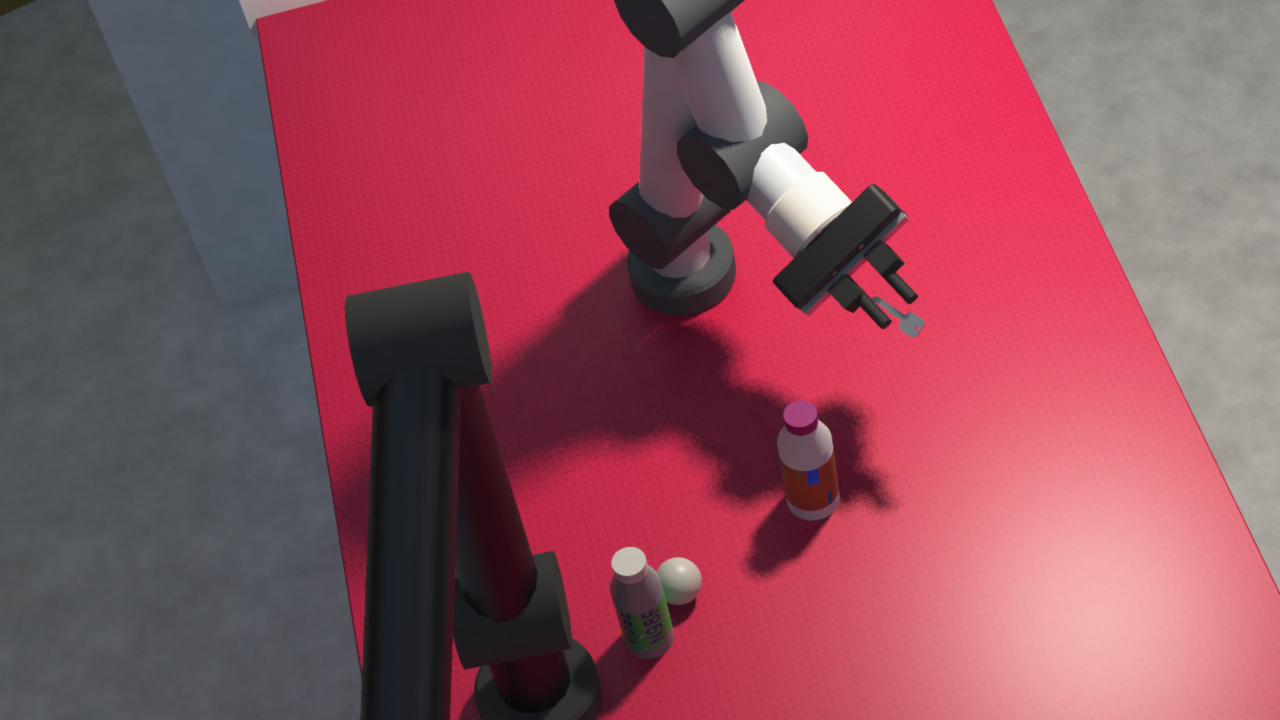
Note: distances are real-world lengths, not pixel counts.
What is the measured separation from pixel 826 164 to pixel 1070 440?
17.35 inches

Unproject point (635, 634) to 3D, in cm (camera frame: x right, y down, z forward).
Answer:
(-0.4, 24.3, 204.8)

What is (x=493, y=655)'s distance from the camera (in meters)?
1.923

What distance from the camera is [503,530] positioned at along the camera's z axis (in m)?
1.834

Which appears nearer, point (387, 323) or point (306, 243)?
point (387, 323)

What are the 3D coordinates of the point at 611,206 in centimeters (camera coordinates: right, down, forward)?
(-2.8, -15.0, 226.9)

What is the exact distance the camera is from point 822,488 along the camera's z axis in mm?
2112

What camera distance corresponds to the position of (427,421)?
166.3cm

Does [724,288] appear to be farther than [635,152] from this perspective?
No

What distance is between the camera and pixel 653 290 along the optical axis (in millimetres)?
2310

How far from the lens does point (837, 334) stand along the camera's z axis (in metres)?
2.283

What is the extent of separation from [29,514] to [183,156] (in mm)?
558

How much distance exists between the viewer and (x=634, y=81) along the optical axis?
2.554m

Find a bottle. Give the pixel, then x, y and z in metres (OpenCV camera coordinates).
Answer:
(807,463), at (0.150, 0.093, 2.078)

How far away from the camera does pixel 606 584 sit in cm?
213.5

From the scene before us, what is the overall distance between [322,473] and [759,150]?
53.36 inches

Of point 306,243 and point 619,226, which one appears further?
point 306,243

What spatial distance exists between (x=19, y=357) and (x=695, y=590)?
1.740 metres
